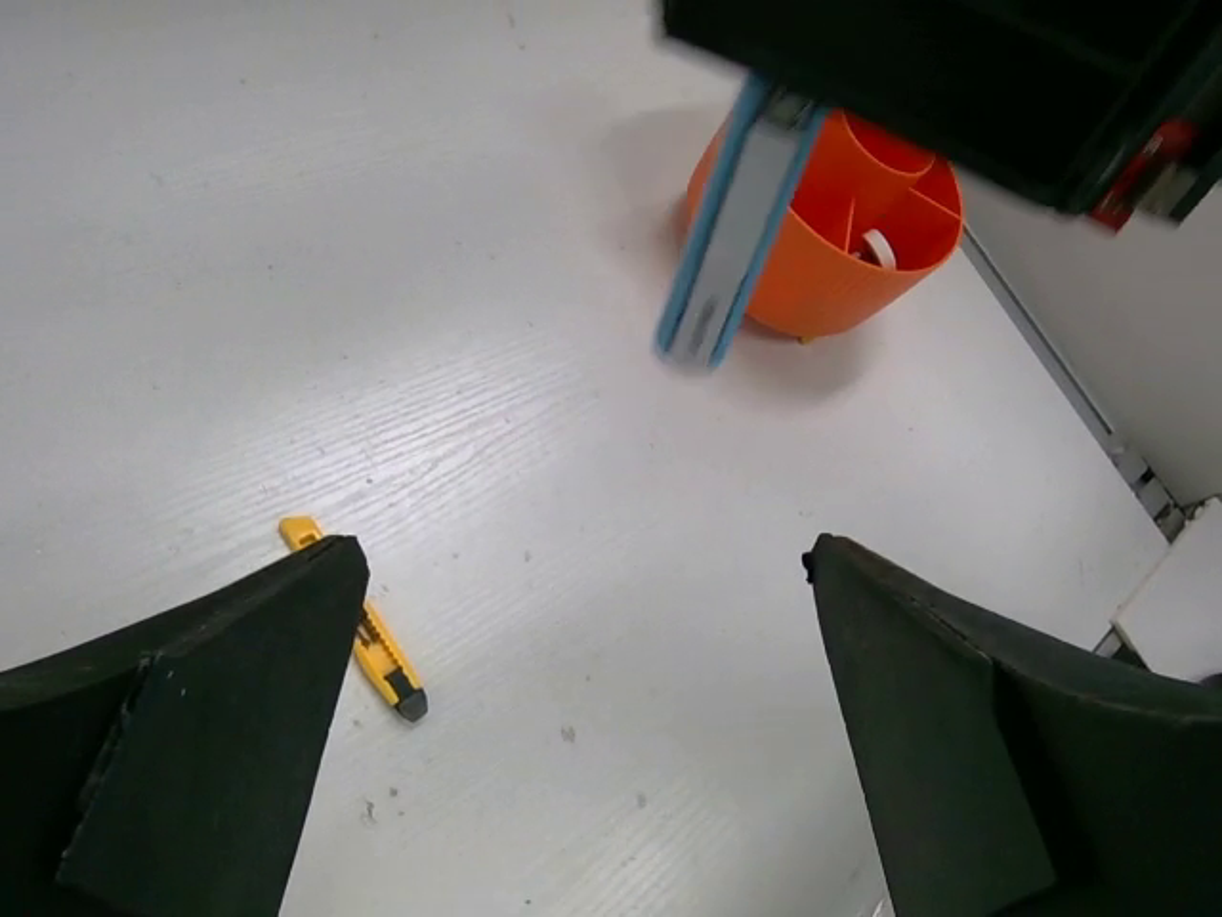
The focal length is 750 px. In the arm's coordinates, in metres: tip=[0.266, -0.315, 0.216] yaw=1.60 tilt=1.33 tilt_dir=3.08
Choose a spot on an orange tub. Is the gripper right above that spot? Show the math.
Orange tub: at (802, 287)
Spot straight below the gripper: (428, 688)
Error right in the picture: about 0.171 m
Error up in the picture: about 0.211 m
Picture right, in the arm's axes = (cos(yaw), sin(yaw)) = (cos(1.60), sin(1.60)) = (-0.029, 1.000)
Picture up, in the arm's axes = (-sin(yaw), cos(yaw)) = (-1.000, -0.029)
Move = error right * picture right + error up * picture up = 0.171 * (-0.029, 1.000) + 0.211 * (-1.000, -0.029) = (-0.216, 0.165) m
Target = tip + move = (0.266, -0.315) + (-0.216, 0.165) = (0.050, -0.150) m
Length of the move = sqrt((-0.216)^2 + 0.165^2) = 0.272 m
Lined up (within 0.02 m)? 0.272 >= 0.02, so no
